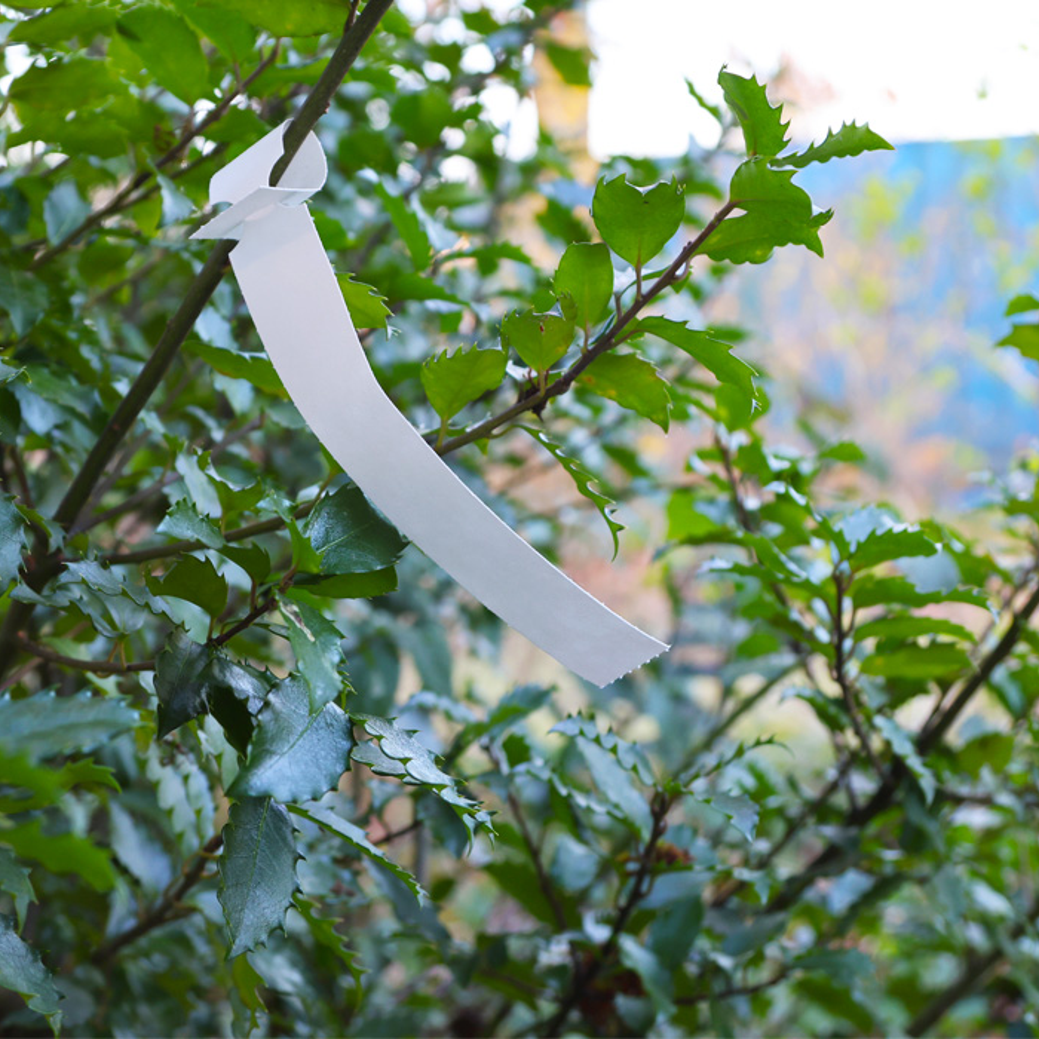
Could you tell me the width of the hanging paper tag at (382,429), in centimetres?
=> roughly 2.2cm
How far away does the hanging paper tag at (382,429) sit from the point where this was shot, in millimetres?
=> roughly 390mm
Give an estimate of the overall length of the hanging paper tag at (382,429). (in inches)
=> roughly 7.2in
